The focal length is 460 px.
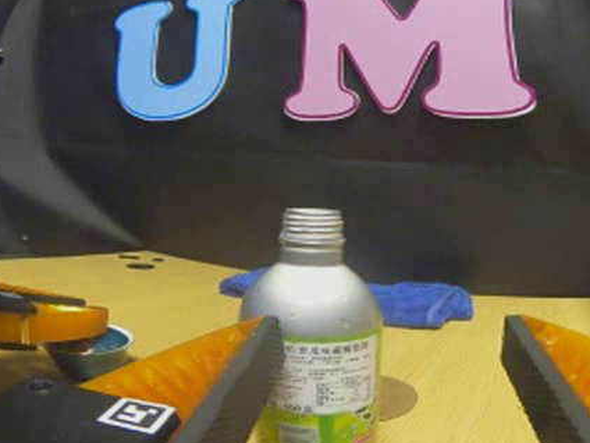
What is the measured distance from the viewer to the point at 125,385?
0.109 metres

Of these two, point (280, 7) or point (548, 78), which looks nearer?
point (548, 78)

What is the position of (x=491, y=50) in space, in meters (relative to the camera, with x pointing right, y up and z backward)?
(0.245, 0.244, -0.482)

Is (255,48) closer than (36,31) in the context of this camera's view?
Yes

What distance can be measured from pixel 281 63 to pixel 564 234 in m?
0.487

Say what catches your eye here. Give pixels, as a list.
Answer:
- teal teacup (89, 348)
- green label (319, 367)

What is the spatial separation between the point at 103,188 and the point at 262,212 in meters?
0.362

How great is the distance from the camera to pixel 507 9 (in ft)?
1.512

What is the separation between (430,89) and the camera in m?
0.529

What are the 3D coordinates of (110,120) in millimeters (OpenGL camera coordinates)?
(-363, 202, -784)

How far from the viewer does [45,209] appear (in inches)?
30.97

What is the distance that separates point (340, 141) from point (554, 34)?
336 mm

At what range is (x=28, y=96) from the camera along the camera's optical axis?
35.05 inches

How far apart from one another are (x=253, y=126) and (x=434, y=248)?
0.338 m

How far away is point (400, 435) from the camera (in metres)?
0.243

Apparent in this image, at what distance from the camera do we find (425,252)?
1.880 feet

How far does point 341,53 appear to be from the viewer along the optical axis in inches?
22.76

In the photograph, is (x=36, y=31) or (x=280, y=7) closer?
(x=280, y=7)
